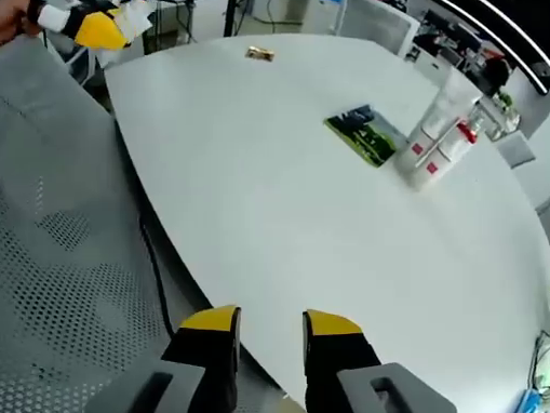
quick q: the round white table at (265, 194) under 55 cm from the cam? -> yes
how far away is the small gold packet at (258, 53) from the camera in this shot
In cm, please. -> I'd estimate 44.5 cm.
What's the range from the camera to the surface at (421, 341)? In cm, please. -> Somewhere near 19.2 cm.
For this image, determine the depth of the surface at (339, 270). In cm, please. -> Roughly 22.1 cm.
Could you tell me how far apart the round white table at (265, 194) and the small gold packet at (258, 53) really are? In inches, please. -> I get 15.5 in.
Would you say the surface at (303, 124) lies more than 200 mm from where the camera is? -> yes
